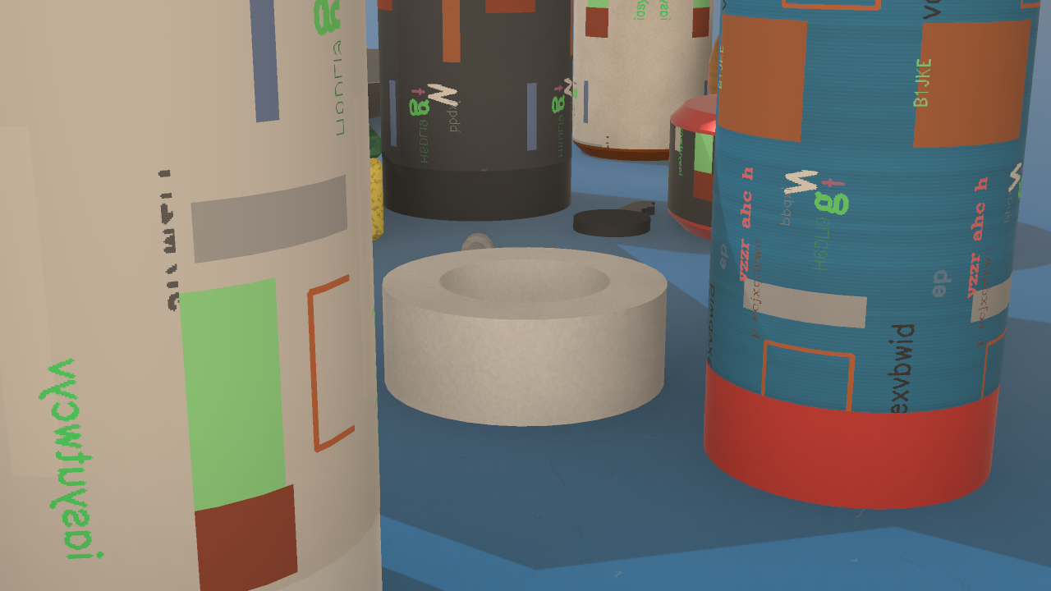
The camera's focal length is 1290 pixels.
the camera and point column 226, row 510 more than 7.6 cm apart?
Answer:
yes
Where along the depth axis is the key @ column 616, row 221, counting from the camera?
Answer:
around 36.6 cm
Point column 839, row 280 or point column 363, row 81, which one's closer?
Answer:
point column 363, row 81
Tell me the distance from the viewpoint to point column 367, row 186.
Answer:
around 14.2 cm
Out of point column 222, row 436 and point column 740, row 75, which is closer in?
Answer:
point column 222, row 436
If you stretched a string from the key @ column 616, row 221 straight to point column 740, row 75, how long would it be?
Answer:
around 18.0 cm
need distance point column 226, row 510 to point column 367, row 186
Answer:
around 3.8 cm
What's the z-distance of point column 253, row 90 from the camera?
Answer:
around 12.1 cm
